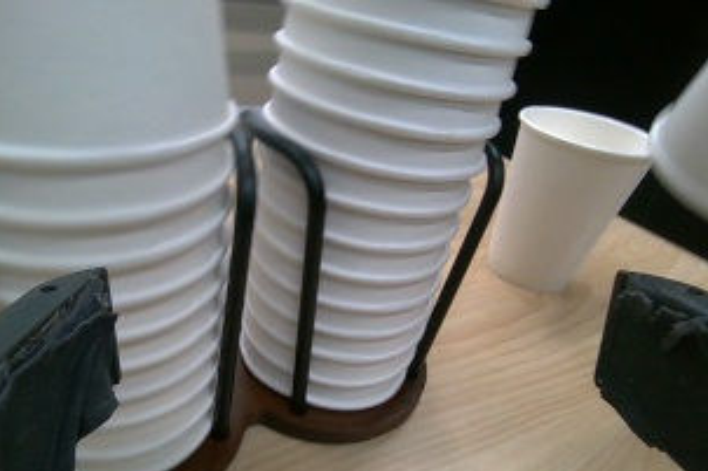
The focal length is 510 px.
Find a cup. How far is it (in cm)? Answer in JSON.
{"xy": [580, 167], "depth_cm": 30.2}
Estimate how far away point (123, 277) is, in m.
0.137
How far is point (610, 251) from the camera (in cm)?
43.1
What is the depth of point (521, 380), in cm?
28.3
